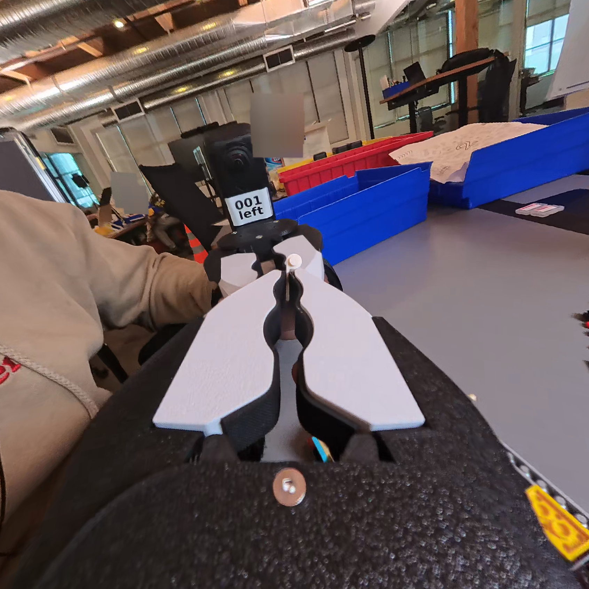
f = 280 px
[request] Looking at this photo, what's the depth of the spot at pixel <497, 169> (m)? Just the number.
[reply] 0.491
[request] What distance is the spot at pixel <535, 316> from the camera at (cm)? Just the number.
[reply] 25.4
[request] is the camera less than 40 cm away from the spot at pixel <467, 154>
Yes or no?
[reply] No.
